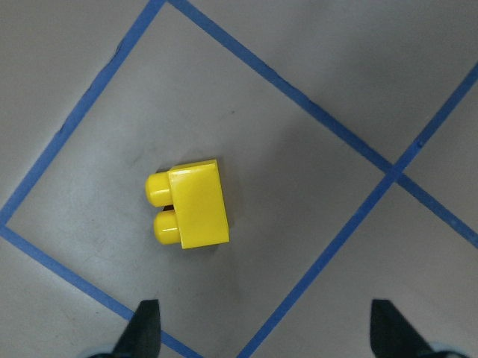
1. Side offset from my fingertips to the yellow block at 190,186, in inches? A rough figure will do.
Left by 2in.
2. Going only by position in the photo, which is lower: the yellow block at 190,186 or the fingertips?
The fingertips.
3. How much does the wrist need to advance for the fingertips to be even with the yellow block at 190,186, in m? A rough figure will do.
0.10m.
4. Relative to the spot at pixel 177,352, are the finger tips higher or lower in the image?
Higher.
